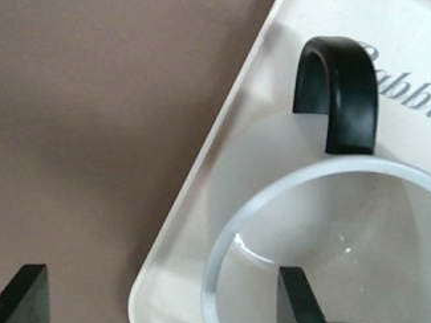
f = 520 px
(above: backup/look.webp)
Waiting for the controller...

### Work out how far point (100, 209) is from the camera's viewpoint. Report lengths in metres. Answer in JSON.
{"estimate_m": 0.255}

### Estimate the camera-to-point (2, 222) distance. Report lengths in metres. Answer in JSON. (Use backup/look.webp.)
{"estimate_m": 0.254}

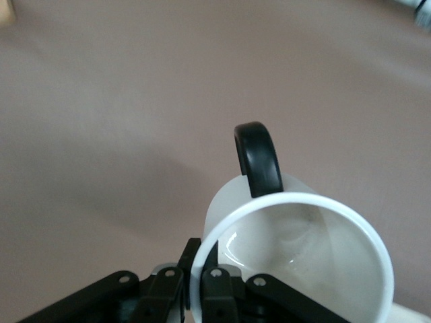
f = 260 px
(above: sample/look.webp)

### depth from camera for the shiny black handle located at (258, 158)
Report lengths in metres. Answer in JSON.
{"estimate_m": 0.123}

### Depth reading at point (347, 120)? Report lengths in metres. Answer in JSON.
{"estimate_m": 0.393}

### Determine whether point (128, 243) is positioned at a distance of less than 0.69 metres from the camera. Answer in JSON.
{"estimate": true}

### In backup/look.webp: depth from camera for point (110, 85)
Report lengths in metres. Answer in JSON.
{"estimate_m": 0.234}

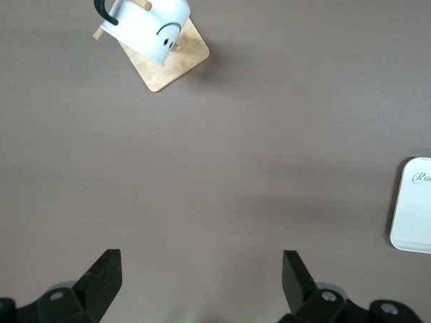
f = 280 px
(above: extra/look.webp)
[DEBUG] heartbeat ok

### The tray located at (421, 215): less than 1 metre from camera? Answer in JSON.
{"estimate": true}

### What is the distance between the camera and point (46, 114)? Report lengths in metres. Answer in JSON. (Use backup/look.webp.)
{"estimate_m": 0.237}

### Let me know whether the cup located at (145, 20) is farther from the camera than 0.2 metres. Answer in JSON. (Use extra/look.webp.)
{"estimate": true}

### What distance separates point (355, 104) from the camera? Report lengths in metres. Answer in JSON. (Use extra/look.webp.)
{"estimate_m": 0.602}

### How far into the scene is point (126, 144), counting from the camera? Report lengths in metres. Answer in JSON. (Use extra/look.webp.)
{"estimate_m": 0.655}

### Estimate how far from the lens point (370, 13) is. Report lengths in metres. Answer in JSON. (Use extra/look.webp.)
{"estimate_m": 0.574}

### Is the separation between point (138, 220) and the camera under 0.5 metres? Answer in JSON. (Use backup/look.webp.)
{"estimate": true}

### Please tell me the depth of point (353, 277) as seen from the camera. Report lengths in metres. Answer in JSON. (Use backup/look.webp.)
{"estimate_m": 0.254}

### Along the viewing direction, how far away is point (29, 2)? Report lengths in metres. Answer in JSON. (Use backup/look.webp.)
{"estimate_m": 0.220}

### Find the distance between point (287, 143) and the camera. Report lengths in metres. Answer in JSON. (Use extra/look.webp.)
{"estimate_m": 0.626}

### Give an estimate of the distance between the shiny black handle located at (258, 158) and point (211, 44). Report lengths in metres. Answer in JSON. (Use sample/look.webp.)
{"estimate_m": 0.331}

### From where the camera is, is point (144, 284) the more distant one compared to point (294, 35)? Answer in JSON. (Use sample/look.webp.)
{"estimate": false}

